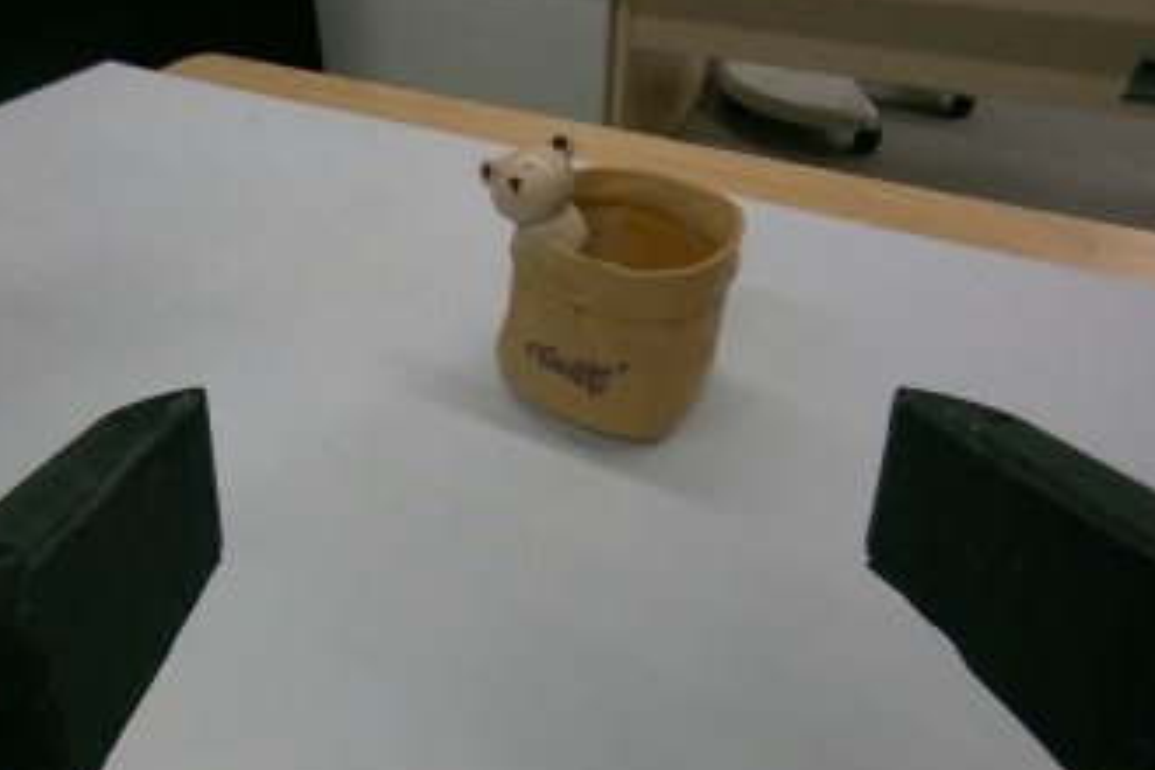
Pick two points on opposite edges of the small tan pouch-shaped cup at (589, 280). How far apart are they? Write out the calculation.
True size ≈ 9.7 cm
Opposite edges: (540, 412), (631, 170)
Size in the image = √((631 - 540)² + (412 - 170)²) = 259 px
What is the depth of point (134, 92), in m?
0.59
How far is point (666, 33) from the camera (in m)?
1.41
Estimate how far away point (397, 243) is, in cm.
39.7
